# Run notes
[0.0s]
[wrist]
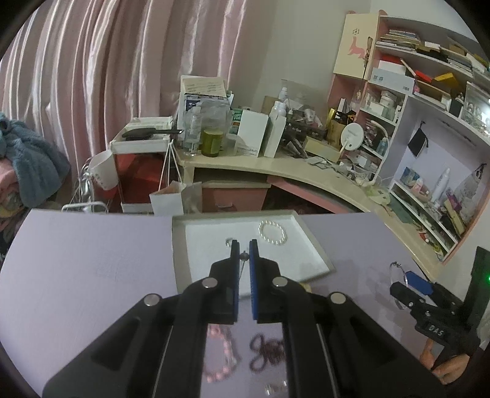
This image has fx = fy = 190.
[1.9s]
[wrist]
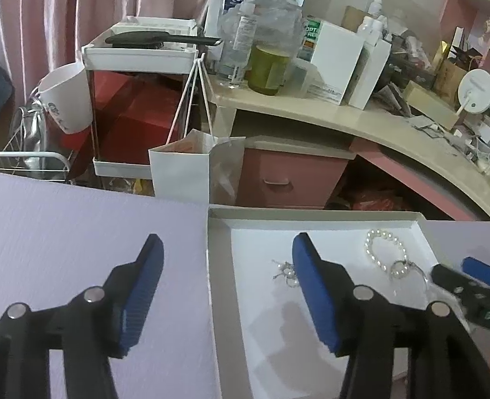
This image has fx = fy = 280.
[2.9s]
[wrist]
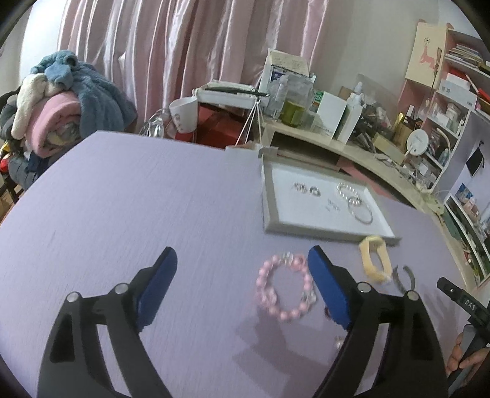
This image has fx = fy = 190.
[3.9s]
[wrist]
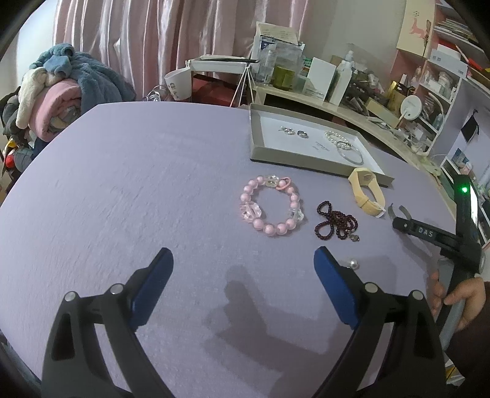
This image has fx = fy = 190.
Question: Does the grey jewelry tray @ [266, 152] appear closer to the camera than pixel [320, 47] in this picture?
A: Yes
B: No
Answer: A

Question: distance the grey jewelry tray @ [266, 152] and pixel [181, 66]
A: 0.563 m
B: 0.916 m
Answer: B

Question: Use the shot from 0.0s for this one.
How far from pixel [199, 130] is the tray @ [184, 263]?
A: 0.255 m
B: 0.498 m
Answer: B

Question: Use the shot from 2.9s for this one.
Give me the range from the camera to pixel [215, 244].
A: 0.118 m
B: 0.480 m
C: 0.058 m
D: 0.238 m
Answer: D

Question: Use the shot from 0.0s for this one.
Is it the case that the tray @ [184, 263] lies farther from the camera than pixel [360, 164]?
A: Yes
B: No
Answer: B

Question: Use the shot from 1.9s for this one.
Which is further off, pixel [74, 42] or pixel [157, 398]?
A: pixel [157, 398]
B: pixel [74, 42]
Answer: B

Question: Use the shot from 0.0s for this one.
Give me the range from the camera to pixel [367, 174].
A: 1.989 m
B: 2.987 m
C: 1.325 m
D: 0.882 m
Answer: D

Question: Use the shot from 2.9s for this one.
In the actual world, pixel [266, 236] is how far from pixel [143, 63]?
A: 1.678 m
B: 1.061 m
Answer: B

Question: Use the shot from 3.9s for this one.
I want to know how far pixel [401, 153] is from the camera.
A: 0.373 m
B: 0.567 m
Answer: B

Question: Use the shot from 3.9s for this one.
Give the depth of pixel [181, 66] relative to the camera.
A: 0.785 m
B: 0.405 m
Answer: A

